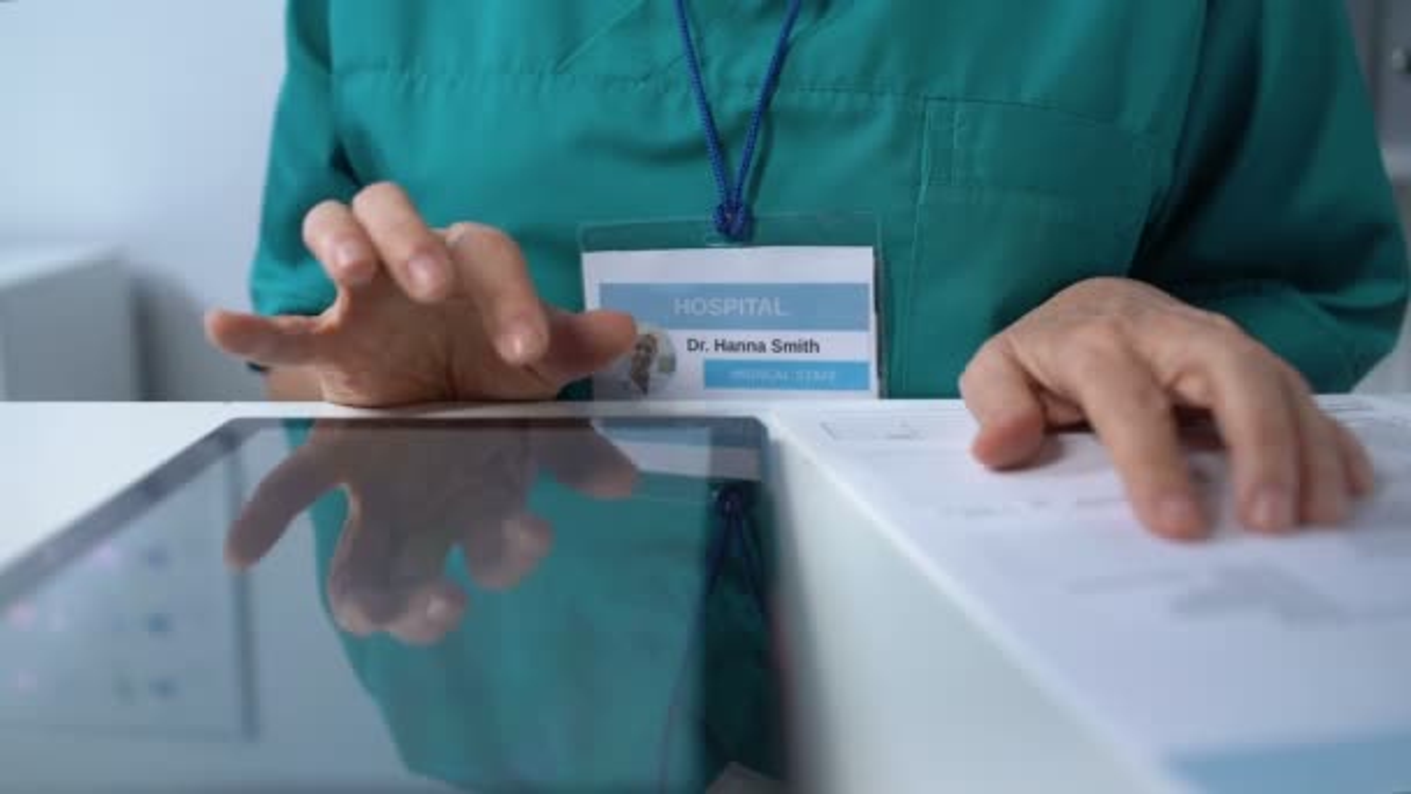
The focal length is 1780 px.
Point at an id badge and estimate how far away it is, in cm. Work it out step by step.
Location: (741, 309)
Opposite edges: (585, 302), (876, 316)
Span in the image = √((876 - 585)² + (316 - 302)²) = 291 px
Physical span ≈ 9.3 cm
Distance from the camera = focal length × physical span / span in the image = 1780 × 9.3 / 291 = 56.9 cm
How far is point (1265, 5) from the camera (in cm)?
59.5
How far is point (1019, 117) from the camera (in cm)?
57.5
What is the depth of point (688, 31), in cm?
57.8
